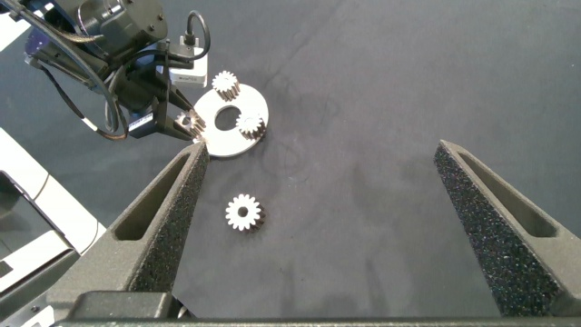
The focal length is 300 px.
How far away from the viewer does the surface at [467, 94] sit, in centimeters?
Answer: Looks like 46.0 centimeters.
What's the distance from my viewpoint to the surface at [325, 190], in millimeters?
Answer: 436 millimeters from the camera.
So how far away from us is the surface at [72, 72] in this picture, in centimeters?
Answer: Around 28.6 centimeters.
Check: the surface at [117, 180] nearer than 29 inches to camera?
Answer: yes
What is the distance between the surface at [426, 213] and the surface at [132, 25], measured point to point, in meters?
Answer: ~0.407 meters
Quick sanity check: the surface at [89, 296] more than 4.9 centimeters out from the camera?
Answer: yes
